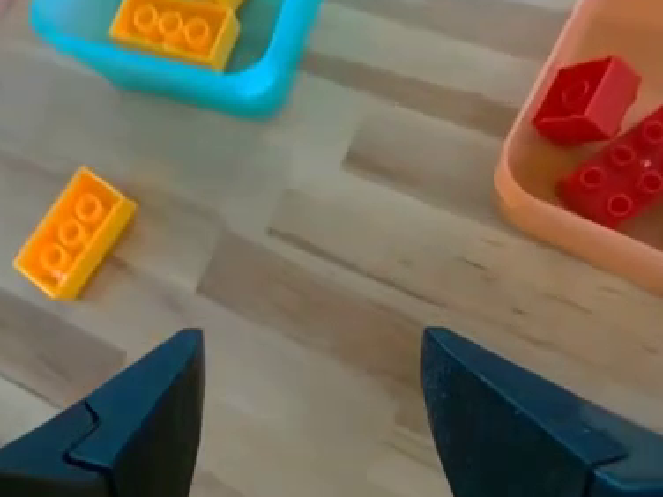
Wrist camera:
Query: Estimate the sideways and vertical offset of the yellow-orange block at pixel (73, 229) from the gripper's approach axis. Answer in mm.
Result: 114mm left, then 40mm down
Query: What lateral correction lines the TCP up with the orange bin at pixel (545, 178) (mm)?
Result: 126mm right
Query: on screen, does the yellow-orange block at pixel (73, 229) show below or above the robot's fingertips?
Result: above
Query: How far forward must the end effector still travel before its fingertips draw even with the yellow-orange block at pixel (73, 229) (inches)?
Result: 8in
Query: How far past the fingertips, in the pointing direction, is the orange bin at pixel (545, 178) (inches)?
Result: 7in
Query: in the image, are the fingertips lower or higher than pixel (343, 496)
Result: higher
